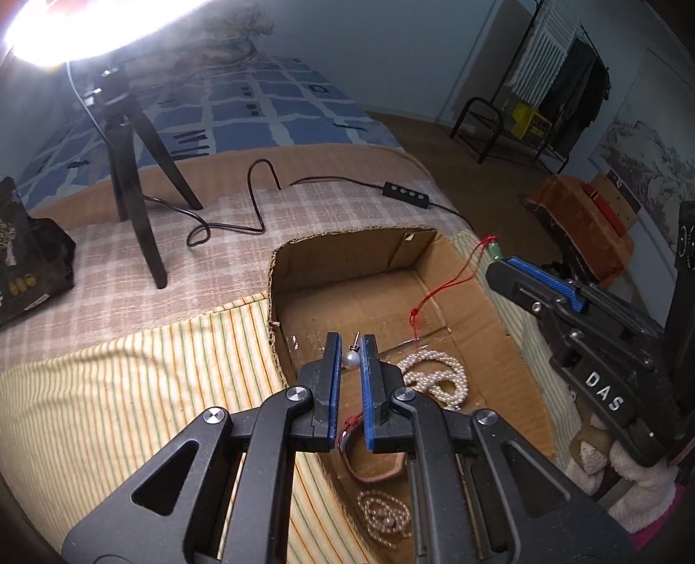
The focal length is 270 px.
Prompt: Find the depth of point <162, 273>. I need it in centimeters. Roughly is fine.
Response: 22 centimeters

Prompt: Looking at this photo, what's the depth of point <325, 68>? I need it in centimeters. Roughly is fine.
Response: 116 centimeters

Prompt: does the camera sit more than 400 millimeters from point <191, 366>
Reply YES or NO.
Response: NO

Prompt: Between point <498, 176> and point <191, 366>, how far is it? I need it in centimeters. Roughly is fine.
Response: 186 centimeters

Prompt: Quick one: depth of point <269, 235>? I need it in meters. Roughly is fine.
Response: 0.28 meters

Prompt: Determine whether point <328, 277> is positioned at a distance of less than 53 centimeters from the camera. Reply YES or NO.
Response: YES

